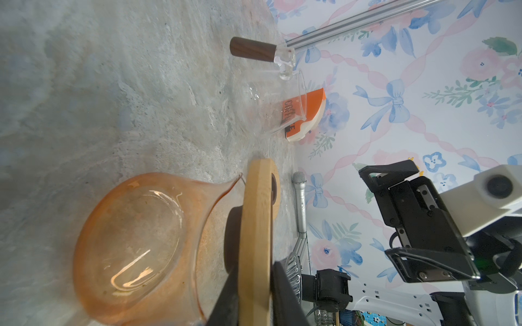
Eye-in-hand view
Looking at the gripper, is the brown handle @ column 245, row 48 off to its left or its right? Left.
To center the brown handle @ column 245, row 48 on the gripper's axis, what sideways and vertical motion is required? 1.2 cm to the left, 11.1 cm up.
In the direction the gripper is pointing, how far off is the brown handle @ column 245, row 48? Roughly 23.0 cm.
